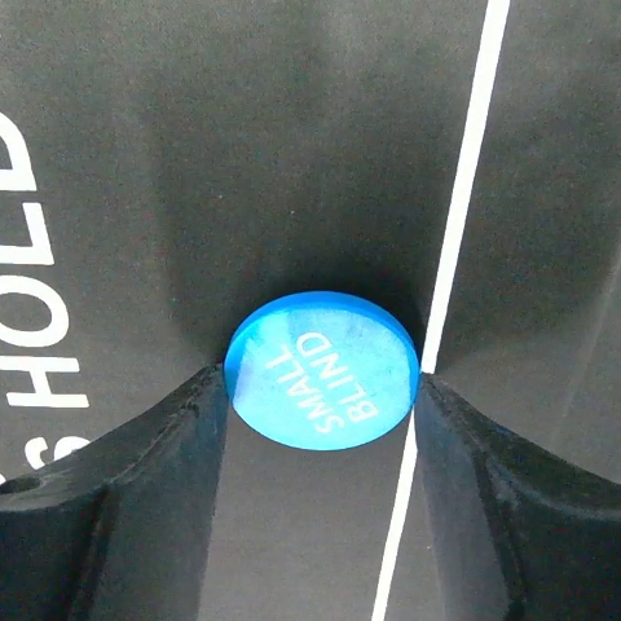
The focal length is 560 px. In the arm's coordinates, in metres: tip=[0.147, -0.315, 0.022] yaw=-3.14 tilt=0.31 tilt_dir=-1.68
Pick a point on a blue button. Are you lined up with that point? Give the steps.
Blue button: at (321, 365)
Going straight down, the gripper lands at: (319, 382)
Gap right in the image ≈ 0.000 m
Gap up in the image ≈ 0.010 m
Image right, in the arm's axes = (cos(yaw), sin(yaw)) = (cos(-3.14), sin(-3.14)) = (-1.000, -0.002)
Image up, in the arm's axes = (-sin(yaw), cos(yaw)) = (0.002, -1.000)
Move = gap right × image right + gap up × image up = 0.000 × (-1.000, -0.002) + 0.010 × (0.002, -1.000) = (0.000, -0.010) m
New position = tip + move = (0.147, -0.315) + (0.000, -0.010) = (0.147, -0.325) m
Length of the move = √(0.000² + (-0.010)²) = 0.010 m
Lined up (within 0.02 m)? 0.010 < 0.02, so yes
